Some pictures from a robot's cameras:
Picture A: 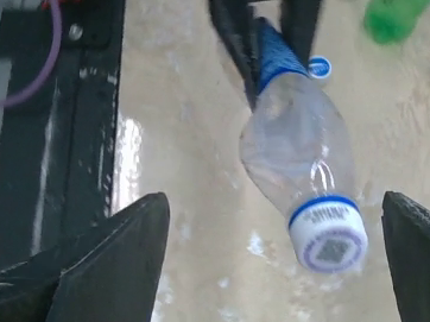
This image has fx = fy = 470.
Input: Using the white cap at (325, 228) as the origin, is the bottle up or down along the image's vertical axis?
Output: up
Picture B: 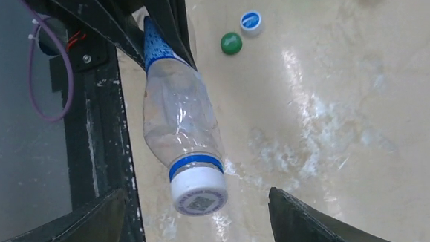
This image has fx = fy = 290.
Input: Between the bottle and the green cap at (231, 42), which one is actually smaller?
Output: the green cap
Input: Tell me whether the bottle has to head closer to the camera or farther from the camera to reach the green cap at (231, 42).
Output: farther
